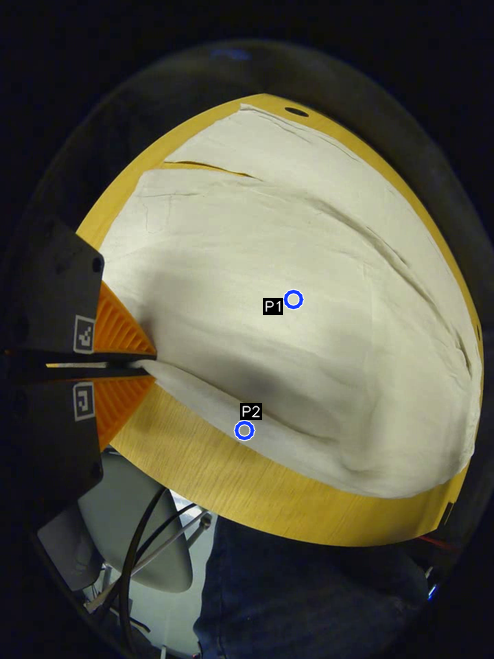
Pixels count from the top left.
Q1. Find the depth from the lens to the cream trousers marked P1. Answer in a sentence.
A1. The cream trousers marked P1 is at a depth of 14.5 cm.

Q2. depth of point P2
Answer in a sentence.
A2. From where the picture was taken, point P2 is about 11.8 cm away.

